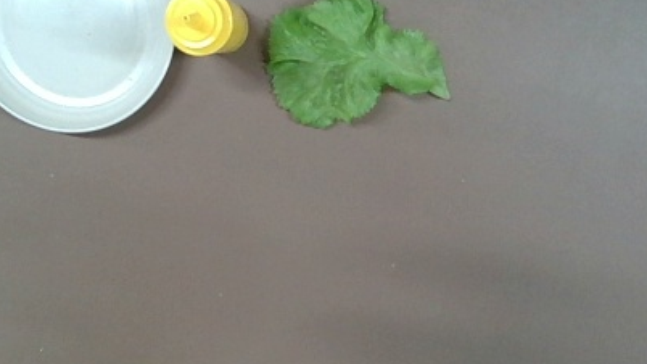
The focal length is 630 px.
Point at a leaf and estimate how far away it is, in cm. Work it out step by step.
Pixel: (333, 50)
Edge pixels: (269, 74), (427, 37)
Apparent size = sqrt((427 - 269)**2 + (74 - 37)**2) = 162 px
Actual size ~ 14.6 cm
Distance = focal length * actual size / apparent size = 630 * 14.6 / 162 = 56.8 cm
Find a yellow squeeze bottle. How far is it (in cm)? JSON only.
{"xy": [205, 24], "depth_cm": 42.2}
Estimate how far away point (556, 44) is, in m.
0.56
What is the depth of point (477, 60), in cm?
56.9
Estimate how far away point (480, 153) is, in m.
0.59
